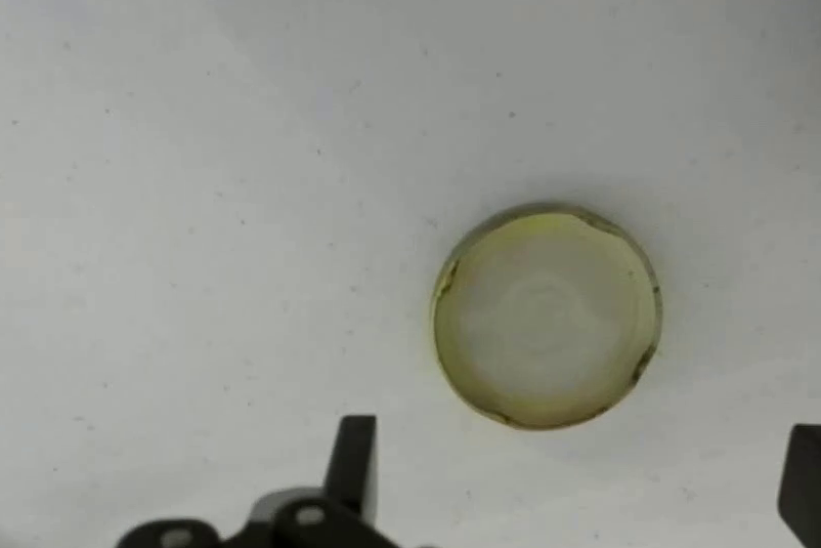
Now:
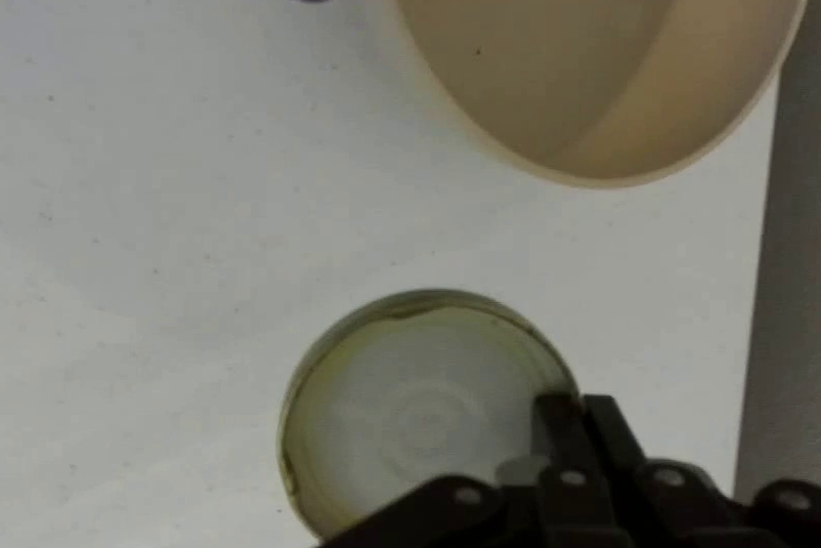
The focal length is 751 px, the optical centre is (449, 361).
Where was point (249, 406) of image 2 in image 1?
[646, 458]
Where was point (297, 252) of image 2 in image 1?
[736, 299]
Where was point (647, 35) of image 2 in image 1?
out of view
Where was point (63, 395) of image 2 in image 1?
[470, 423]
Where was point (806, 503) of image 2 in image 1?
on the gripper
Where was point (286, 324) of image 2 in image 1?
[705, 377]
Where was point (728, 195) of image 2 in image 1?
out of view
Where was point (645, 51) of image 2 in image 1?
out of view
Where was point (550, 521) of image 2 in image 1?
on the gripper
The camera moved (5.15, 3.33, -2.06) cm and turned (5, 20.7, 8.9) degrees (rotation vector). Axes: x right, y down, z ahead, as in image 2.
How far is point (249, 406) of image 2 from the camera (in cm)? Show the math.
In image 1: (646, 458)
Lens distortion: small
With the camera's turn undone = (646, 458) rotated by (-5, -20.7, -8.9) degrees = (389, 512)
Shift in x = 389 − 249 = 140 px
Pixels from centre = 389 − 449 = -60 px
Depth = (focal length × move right − pixels from centre × move ahead) ÷ shift = (751 × 5.15 − (-60) × (-2.06)) ÷ 140 = (3867.65 − 123.6) ÷ 140 = 3744.05 ÷ 140 = 26.7 cm
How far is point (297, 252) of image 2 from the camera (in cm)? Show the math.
In image 1: (736, 299)
Lens distortion: small
With the camera's turn undone = (736, 299) rotated by (-5, -20.7, -8.9) degrees = (445, 347)
Shift in x = 445 − 297 = 148 px
Pixels from centre = 445 − 449 = -4 px
Depth = (focal length × move right − pixels from centre × move ahead) ÷ shift = (751 × 5.15 − (-4) × (-2.06)) ÷ 148 = (3867.65 − 8.24) ÷ 148 = 3859.41 ÷ 148 = 26.1 cm
